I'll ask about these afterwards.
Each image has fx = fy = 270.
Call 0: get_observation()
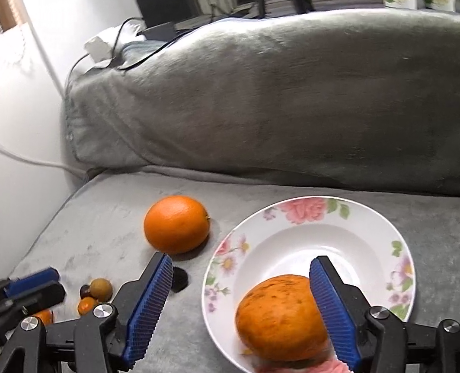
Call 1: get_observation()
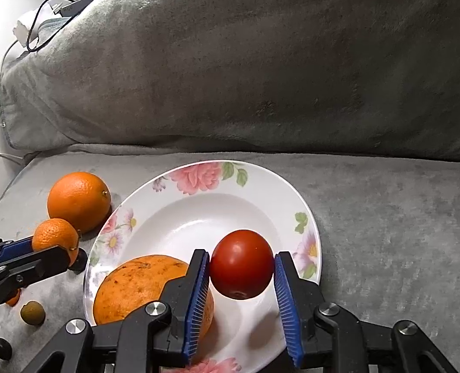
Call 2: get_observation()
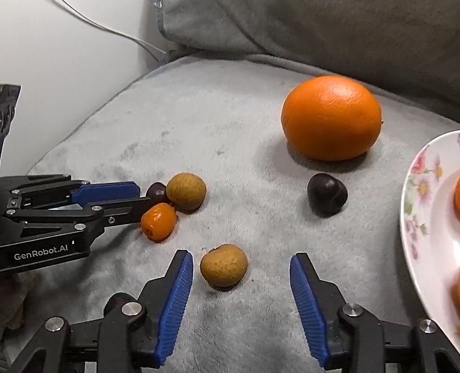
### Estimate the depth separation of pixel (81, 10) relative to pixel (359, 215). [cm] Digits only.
13.2

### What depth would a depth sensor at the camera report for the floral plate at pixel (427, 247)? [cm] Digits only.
11.5

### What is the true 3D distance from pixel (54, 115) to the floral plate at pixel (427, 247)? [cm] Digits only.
46.3

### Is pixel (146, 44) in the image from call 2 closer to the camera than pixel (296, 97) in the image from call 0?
no

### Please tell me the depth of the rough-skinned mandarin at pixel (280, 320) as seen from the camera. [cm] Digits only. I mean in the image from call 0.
14.1

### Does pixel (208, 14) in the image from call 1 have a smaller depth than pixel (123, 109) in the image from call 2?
yes

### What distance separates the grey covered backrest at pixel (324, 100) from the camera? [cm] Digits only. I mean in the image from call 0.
24.2

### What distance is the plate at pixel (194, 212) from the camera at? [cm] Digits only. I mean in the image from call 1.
22.5

